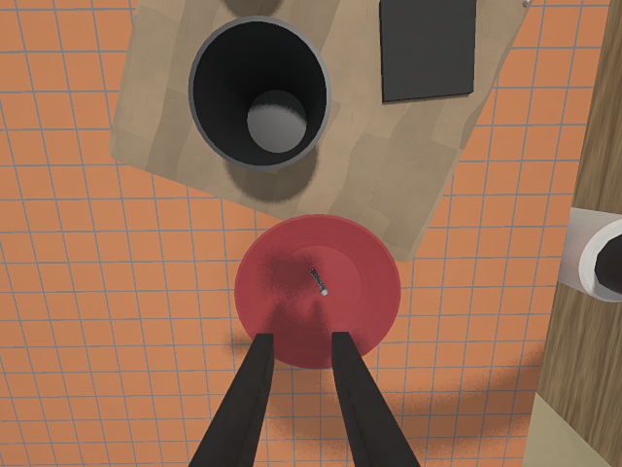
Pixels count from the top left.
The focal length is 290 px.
What's the distance to the tile at (427, 48) from the camera position?
Answer: 25.6 centimeters
Is the separation between the cup at (259, 92) and the camera under 60 centimeters? (yes/no)
Answer: yes
depth of the bolt at (321, 285)
Answer: 30.2 centimeters
Please compare the plate at (295, 294) and the spot at (236, 158) and say which is nearer to the camera.
Answer: the spot at (236, 158)
How far would I have to move to get from the tile at (427, 48) to the cup at (259, 92) in a straight line?
Answer: 15.4 centimeters
Could you estimate how far the spot at (586, 24) is from the camera?
Answer: 26.1 centimeters
